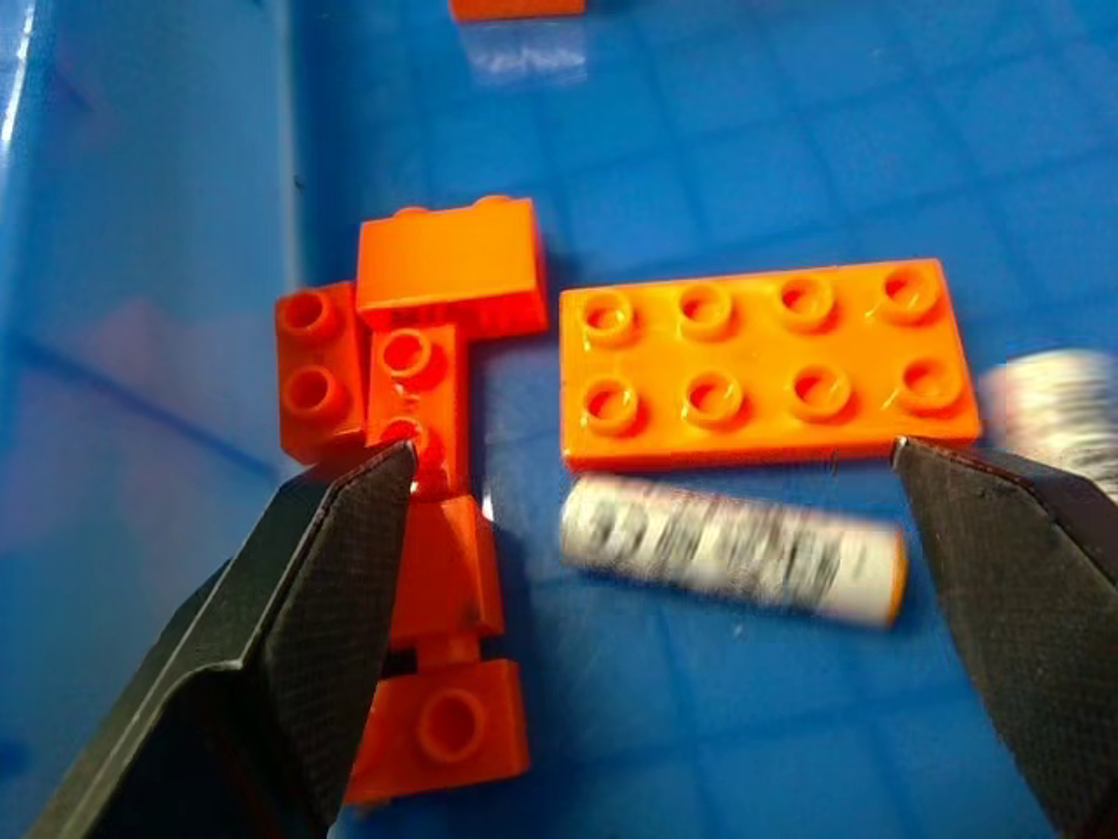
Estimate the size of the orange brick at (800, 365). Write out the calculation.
Actual size ~ 6.3 cm
Edge pixels: (563, 386), (961, 352)
Size in pixels = sqrt((961 - 563)**2 + (386 - 352)**2) = 399 px
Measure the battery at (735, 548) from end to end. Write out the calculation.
Actual size ~ 5.0 cm
Edge pixels: (561, 517), (903, 578)
Size in pixels = sqrt((903 - 561)**2 + (578 - 517)**2) = 347 px
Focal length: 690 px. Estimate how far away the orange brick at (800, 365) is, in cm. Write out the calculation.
Distance from the camera = focal length * actual size / size in pixels = 690 * 6.3 / 399 = 10.9 cm
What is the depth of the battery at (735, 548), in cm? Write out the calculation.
Distance from the camera = focal length * actual size / size in pixels = 690 * 5.0 / 347 = 9.9 cm
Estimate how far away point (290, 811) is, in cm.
6.6
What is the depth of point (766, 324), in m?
0.112
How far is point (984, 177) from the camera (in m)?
0.128
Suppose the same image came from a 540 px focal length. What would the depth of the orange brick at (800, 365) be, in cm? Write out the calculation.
Distance from the camera = focal length * actual size / size in pixels = 540 * 6.3 / 399 = 8.5 cm
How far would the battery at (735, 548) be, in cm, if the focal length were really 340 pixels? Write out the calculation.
Distance from the camera = focal length * actual size / size in pixels = 340 * 5.0 / 347 = 4.9 cm
